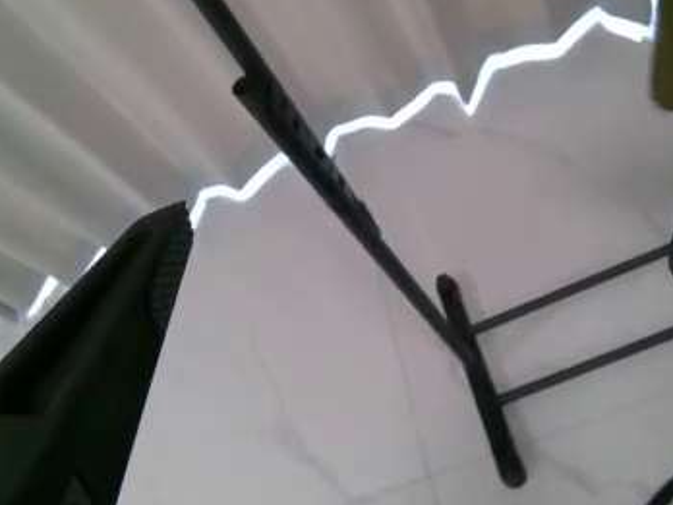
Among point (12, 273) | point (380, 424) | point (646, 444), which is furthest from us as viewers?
point (12, 273)

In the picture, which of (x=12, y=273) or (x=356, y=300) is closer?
(x=356, y=300)

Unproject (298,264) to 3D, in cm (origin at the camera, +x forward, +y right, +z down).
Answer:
(140.7, -8.2, 2.6)

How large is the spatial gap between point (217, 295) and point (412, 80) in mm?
675

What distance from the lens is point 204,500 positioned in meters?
1.216

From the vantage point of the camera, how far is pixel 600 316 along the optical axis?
1.048 meters

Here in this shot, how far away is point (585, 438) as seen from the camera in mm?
965

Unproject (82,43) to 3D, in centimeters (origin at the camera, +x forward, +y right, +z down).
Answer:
(122.6, -48.8, -40.3)

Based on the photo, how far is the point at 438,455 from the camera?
1061 mm

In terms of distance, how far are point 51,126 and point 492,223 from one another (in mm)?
935

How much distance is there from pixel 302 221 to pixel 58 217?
586 millimetres

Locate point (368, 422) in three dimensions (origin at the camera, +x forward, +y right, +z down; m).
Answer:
(1.149, 0.060, 0.312)

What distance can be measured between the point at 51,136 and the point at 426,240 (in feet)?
2.701

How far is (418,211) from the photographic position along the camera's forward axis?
1.331 meters

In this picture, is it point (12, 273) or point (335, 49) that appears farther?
point (12, 273)

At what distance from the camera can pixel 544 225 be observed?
46.60 inches

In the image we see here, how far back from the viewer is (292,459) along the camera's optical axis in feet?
3.867

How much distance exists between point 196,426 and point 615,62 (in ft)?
3.845

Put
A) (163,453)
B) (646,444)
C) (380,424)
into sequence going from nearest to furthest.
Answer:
(646,444), (380,424), (163,453)

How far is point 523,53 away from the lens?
1.408 m

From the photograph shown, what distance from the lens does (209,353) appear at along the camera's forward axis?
1.391 m

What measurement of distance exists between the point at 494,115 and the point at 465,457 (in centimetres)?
74.3

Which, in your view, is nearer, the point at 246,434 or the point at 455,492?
the point at 455,492
